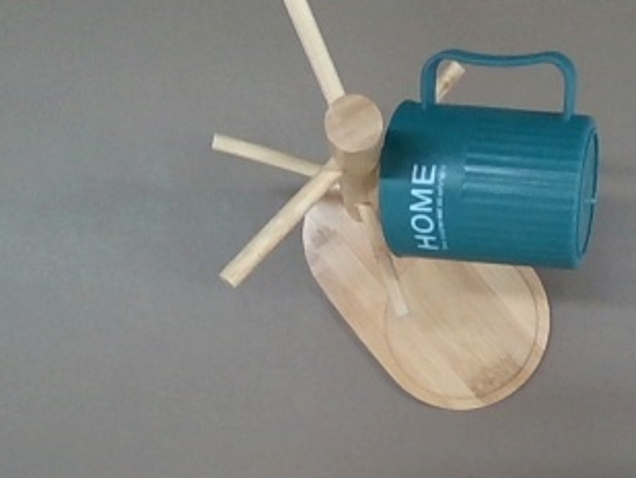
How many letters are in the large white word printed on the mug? Four letters.
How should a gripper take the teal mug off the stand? Grip the mug's body gently and slide it outward along the peg until the handle is clear.
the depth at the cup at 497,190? 0.373 metres
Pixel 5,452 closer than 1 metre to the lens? yes
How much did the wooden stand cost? Can't tell from the photo.
